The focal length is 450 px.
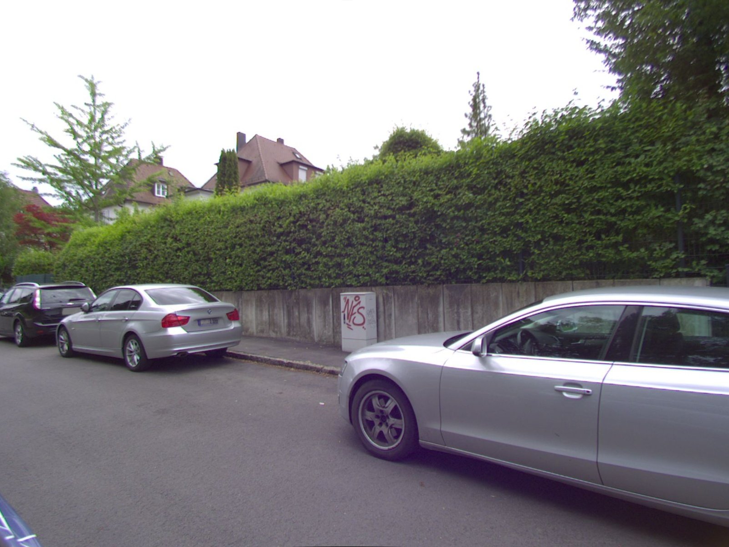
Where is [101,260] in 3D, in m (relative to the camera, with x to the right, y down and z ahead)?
(-9.04, -0.41, 15.35)

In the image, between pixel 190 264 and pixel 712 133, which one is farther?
pixel 190 264

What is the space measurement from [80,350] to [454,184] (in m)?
7.49

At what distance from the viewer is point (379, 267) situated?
8.50m

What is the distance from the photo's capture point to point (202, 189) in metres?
37.7

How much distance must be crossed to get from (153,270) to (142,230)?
1876 millimetres

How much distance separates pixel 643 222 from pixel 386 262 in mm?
3956

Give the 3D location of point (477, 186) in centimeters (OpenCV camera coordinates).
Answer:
(191, -143, 776)

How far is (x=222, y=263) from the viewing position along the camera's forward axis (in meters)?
11.4

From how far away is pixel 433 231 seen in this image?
25.9ft

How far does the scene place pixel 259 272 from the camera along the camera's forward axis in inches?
427

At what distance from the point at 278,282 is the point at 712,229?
7656mm

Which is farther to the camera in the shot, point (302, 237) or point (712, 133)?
point (302, 237)

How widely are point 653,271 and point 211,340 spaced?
6804 mm

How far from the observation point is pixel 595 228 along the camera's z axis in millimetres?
6199

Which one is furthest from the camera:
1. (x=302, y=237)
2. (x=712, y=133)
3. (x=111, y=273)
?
(x=111, y=273)

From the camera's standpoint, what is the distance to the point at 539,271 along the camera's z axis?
22.0ft

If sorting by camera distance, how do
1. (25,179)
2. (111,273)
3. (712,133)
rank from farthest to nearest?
(25,179) > (111,273) > (712,133)

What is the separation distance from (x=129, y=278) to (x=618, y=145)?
44.7ft

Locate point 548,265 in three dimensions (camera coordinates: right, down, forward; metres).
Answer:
(2.62, -0.12, 6.56)

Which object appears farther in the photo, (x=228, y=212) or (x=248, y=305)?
(x=228, y=212)

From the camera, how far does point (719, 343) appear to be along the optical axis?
11.8 ft

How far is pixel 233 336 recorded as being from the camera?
788 cm
